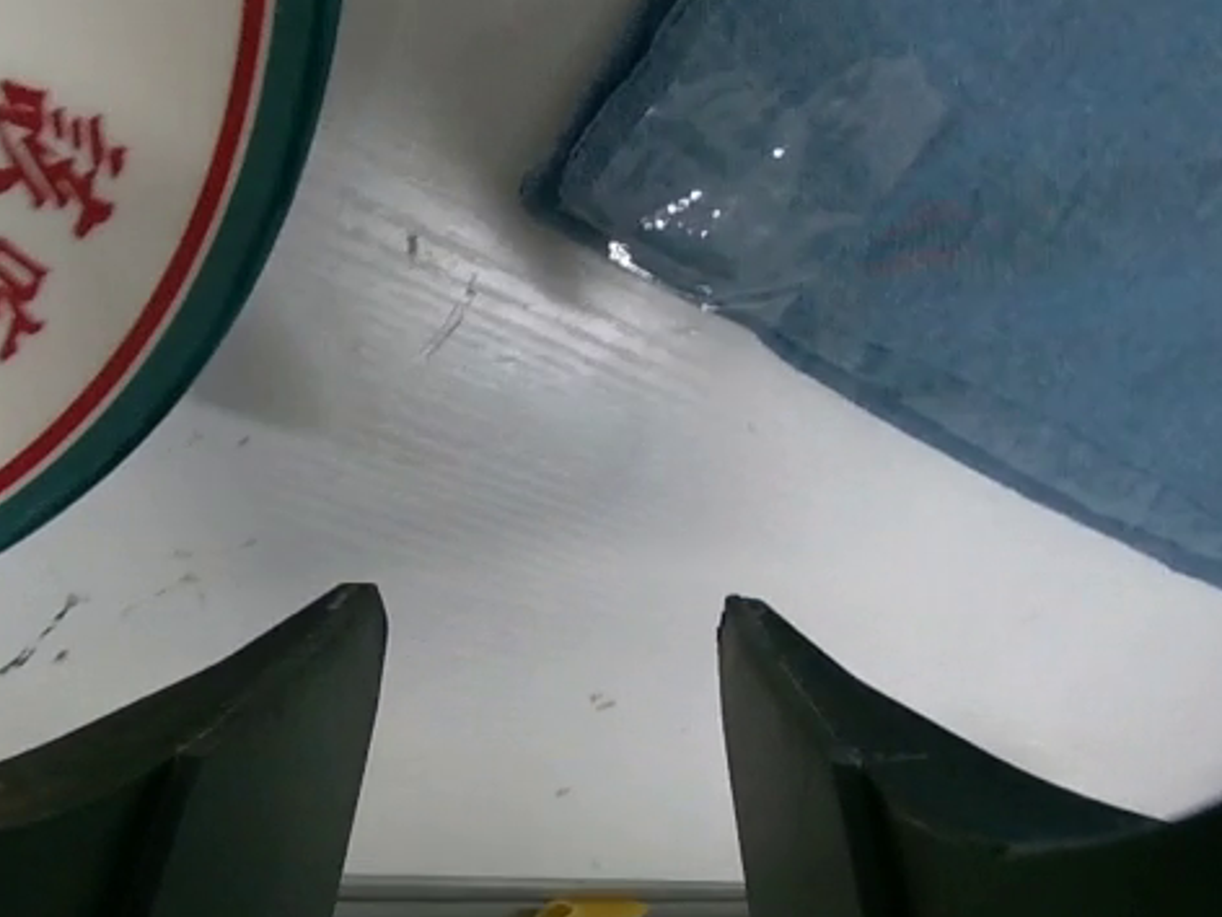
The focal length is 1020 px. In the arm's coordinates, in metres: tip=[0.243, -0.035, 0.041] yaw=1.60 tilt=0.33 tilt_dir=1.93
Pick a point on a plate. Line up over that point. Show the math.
Plate: pixel (42, 86)
Going straight down, the gripper lands at: (487, 460)
Offset right in the picture ≈ -0.045 m
Offset up in the picture ≈ 0.074 m
Picture right, in the arm's axes = (cos(yaw), sin(yaw)) = (cos(1.60), sin(1.60)) = (-0.029, 1.000)
Picture up, in the arm's axes = (-sin(yaw), cos(yaw)) = (-1.000, -0.029)
Move = offset right × picture right + offset up × picture up = -0.045 × (-0.029, 1.000) + 0.074 × (-1.000, -0.029) = (-0.073, -0.047) m
Target = tip + move = (0.243, -0.035) + (-0.073, -0.047) = (0.170, -0.082) m
Length of the move = √((-0.073)² + (-0.047)²) = 0.087 m
Lined up already (within 0.02 m)? 0.087 ≥ 0.02, so no
